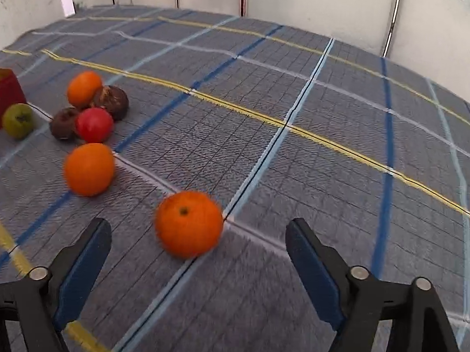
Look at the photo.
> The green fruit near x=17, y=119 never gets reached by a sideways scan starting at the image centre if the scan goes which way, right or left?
Right.
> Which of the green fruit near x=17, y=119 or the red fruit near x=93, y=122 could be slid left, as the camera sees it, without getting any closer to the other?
The green fruit.
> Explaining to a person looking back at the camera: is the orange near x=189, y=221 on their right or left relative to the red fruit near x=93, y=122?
Left.
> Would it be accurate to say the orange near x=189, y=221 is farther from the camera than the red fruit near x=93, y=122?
No.
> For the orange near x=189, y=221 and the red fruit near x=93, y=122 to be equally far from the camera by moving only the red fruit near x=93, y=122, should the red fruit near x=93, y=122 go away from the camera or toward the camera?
Toward the camera.
